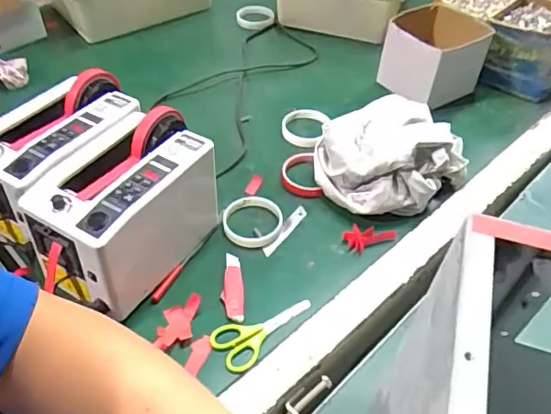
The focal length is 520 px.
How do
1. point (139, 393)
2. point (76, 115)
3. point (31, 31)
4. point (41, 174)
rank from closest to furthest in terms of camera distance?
point (139, 393)
point (41, 174)
point (76, 115)
point (31, 31)

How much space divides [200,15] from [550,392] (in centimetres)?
104.0

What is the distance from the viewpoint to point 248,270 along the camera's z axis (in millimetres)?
720

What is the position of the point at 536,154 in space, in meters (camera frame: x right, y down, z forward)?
(0.420, -0.084, 0.886)

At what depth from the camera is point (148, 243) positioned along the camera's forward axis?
74.0 centimetres

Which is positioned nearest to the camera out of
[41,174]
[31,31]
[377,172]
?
[41,174]

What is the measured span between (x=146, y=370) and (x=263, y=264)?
45.0 centimetres

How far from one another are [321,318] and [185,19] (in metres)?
0.84

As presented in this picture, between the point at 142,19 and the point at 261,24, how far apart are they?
0.27 meters

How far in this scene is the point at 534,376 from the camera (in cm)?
43.4

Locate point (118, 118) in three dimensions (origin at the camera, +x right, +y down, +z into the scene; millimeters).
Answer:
(-208, -116, 673)

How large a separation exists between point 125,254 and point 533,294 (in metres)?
0.54

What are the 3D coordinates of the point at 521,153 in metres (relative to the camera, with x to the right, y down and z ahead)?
(0.392, -0.085, 0.877)

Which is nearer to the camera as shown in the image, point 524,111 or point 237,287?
point 237,287

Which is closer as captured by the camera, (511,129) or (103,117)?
(103,117)

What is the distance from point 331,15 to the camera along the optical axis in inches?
44.45

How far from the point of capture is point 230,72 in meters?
1.00

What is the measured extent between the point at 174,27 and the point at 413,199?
698mm

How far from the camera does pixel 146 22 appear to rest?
118.6cm

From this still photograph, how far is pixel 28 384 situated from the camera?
0.27 metres

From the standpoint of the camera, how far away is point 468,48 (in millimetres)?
880

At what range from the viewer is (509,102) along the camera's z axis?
997 mm

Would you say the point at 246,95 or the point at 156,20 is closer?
the point at 246,95
